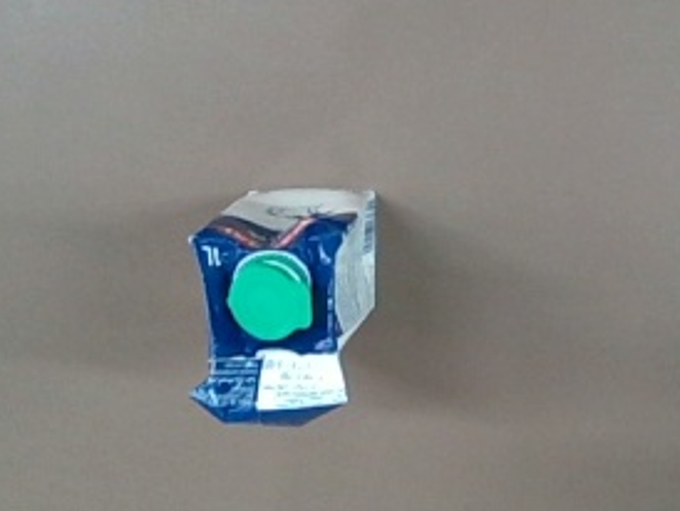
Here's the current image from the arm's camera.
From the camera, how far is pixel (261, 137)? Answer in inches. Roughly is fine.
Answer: 22 inches, roughly.
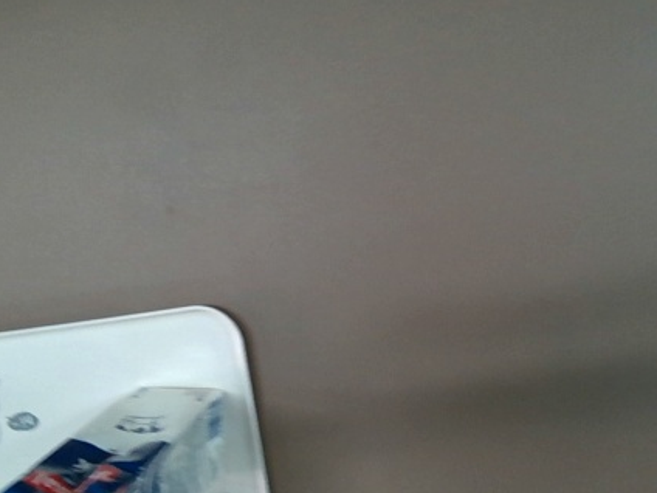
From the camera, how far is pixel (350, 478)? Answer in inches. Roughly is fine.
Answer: 18 inches, roughly.
